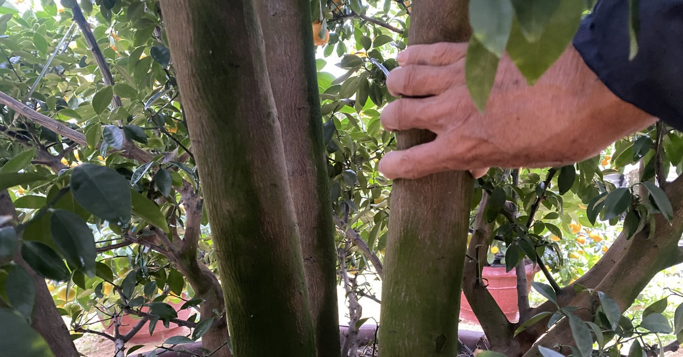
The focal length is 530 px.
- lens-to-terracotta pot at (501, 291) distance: 4.6 ft
